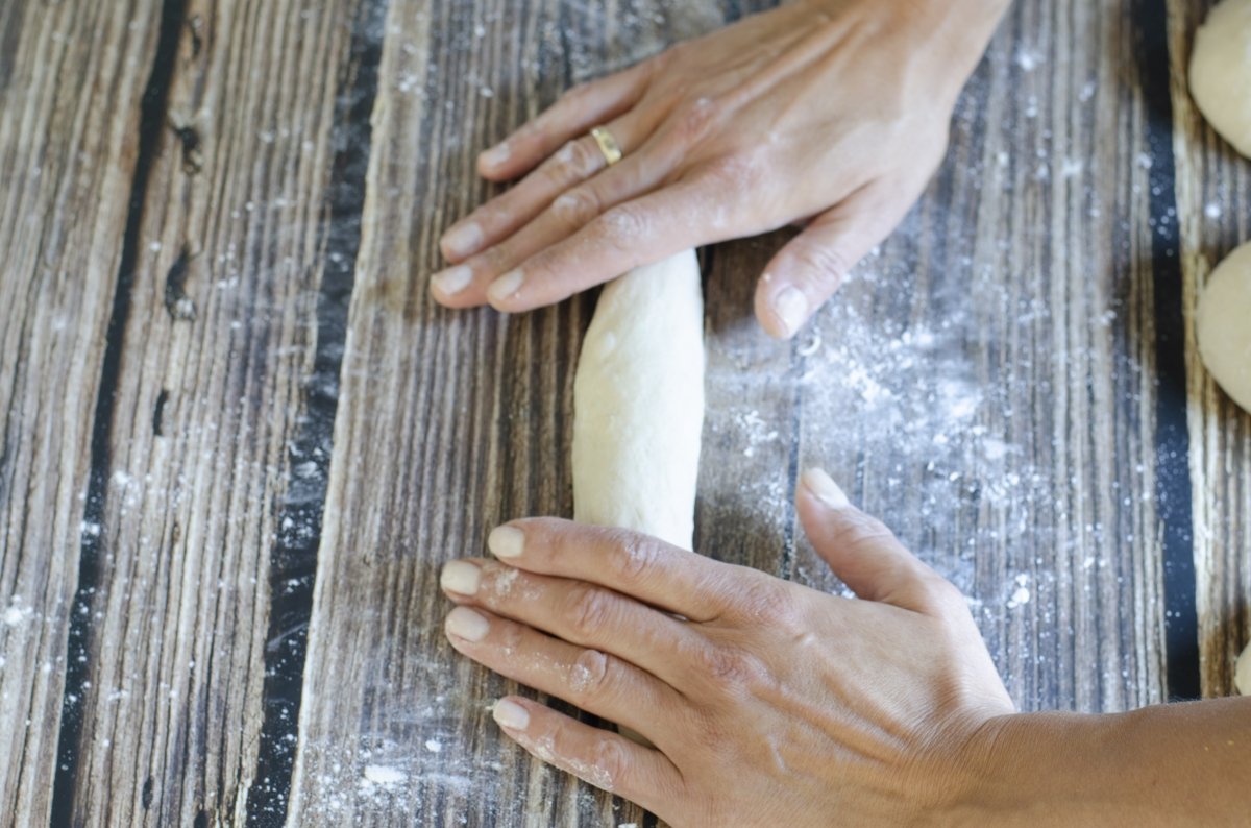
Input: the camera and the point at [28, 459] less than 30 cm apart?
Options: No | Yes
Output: No
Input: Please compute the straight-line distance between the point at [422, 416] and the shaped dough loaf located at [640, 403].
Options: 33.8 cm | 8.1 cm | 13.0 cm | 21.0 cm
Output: 8.1 cm
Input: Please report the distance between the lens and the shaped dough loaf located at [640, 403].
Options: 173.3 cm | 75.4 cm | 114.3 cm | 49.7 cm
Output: 49.7 cm
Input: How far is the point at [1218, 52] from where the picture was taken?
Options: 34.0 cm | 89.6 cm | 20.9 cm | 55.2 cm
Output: 55.2 cm
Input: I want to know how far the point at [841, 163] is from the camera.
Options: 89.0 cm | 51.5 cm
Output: 51.5 cm
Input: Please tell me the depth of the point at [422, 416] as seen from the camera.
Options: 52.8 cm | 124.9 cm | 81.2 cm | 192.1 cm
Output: 52.8 cm
